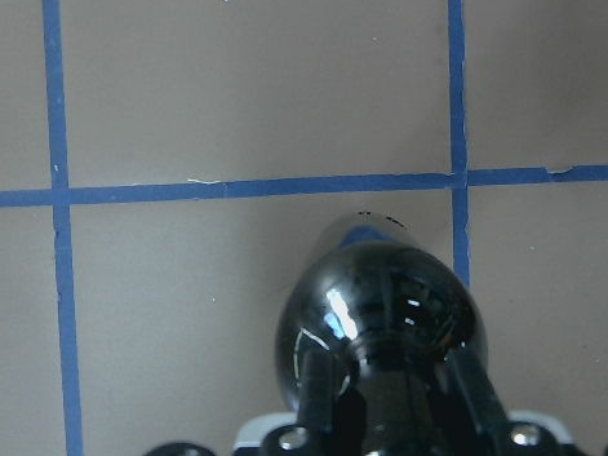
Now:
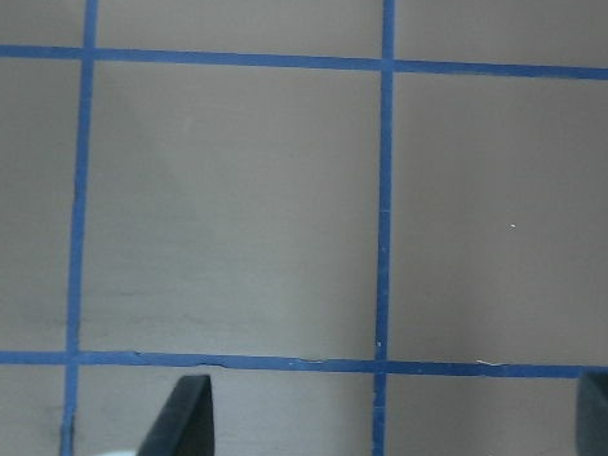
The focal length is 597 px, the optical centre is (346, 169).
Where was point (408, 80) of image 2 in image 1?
out of view
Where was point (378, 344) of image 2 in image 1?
[55, 168]
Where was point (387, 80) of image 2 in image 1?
out of view
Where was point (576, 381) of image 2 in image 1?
[319, 196]
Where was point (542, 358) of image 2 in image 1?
[273, 171]
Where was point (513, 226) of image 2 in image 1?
[223, 1]
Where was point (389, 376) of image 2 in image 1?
[73, 208]
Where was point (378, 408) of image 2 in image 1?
[63, 250]
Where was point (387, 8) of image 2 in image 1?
out of view
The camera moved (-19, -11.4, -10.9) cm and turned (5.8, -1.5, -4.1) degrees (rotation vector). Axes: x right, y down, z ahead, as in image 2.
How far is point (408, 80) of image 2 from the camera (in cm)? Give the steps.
Match in image 1: out of view, so can't triangulate
Depth by eye ≈ 48.0 cm
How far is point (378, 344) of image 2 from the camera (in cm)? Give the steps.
Match in image 1: (55, 168)
Lens distortion: small
With the camera's turn undone = (55, 168) rotated by (-5.8, 1.5, 4.1) degrees = (72, 208)
Shift in x = 72 − 378 = -306 px
Pixels from centre = 72 − 346 = -274 px
Depth = (focal length × move right − pixels from centre × move ahead) / shift = (597 × (-19) − (-274) × (-10.9)) / (-306) = (-11343 − 2986.6) / (-306) = -14329.6 / (-306) = 46.8 cm
